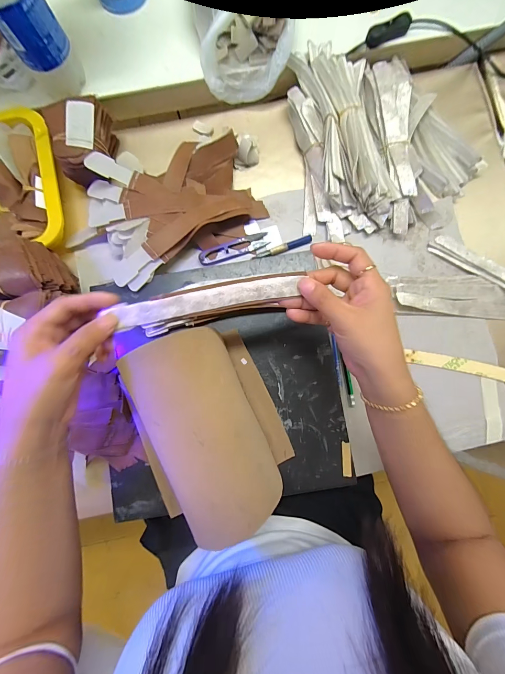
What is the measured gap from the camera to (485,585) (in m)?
0.248

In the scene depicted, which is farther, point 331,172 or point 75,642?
point 331,172

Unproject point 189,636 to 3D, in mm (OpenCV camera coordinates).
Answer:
(-43, 206, 202)

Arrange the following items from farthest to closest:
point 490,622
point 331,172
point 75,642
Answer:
point 331,172 → point 75,642 → point 490,622

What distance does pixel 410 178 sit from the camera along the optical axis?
38.1 centimetres

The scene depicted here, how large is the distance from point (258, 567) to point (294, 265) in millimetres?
323

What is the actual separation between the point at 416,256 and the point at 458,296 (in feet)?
0.256

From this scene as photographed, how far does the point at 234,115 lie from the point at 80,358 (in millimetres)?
417

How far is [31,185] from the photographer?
1.295 feet

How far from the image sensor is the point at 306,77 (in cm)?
39.9

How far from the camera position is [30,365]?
0.743ft

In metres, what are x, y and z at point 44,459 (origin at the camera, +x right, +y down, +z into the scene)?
(-0.172, 0.101, 0.243)

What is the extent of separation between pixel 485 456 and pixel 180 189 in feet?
2.246

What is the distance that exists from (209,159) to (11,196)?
0.272m

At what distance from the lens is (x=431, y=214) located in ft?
1.325

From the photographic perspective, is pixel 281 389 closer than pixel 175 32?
Yes

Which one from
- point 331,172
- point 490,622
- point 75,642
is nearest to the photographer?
point 490,622

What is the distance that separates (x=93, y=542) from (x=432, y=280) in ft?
4.272

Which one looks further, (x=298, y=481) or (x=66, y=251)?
(x=66, y=251)

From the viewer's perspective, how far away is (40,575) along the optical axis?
255mm

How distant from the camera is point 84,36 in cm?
40.2

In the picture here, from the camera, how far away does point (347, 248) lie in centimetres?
26.9

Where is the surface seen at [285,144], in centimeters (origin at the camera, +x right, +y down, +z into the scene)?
(4.8, -28.3, 43.2)
